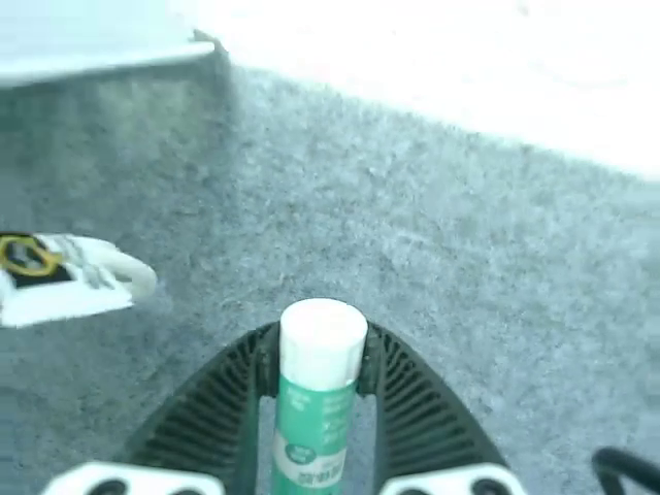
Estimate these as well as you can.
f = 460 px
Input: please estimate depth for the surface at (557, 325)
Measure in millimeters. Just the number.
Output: 215
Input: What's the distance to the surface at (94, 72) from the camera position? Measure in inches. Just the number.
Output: 8.5
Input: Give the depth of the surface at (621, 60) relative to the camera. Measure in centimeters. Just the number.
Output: 19.9
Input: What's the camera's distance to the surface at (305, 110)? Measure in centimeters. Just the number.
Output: 21.1
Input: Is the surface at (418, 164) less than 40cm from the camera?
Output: Yes
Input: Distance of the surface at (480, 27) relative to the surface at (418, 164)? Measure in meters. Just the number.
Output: 0.063
